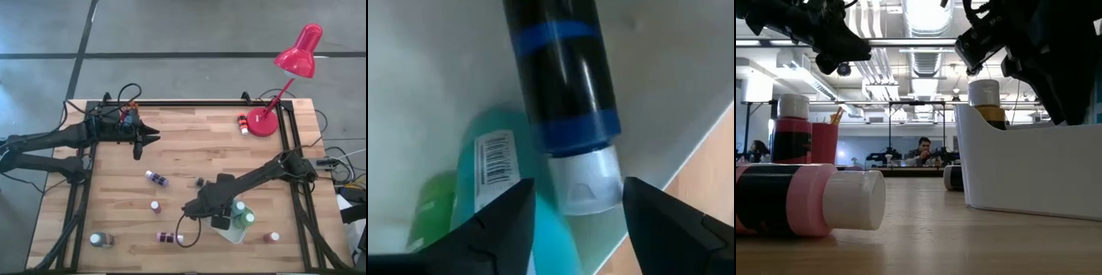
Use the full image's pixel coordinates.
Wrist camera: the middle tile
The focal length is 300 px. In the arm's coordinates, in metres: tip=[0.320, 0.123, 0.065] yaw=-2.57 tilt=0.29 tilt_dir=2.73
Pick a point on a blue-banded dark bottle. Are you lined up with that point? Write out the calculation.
Blue-banded dark bottle: at (564, 78)
Spot straight below the gripper: (587, 192)
Error right in the picture ≈ -0.006 m
Error up in the picture ≈ 0.037 m
Picture right, in the arm's axes = (cos(yaw), sin(yaw)) = (cos(-2.57), sin(-2.57)) = (-0.841, -0.541)
Picture up, in the arm's axes = (-sin(yaw), cos(yaw)) = (0.541, -0.841)
Move = error right × picture right + error up × picture up = -0.006 × (-0.841, -0.541) + 0.037 × (0.541, -0.841) = (0.025, -0.028) m
Target = tip + move = (0.320, 0.123) + (0.025, -0.028) = (0.345, 0.095) m
Length of the move = √(0.025² + (-0.028)²) = 0.038 m
Lined up (within 0.02 m)? 0.038 ≥ 0.02, so no
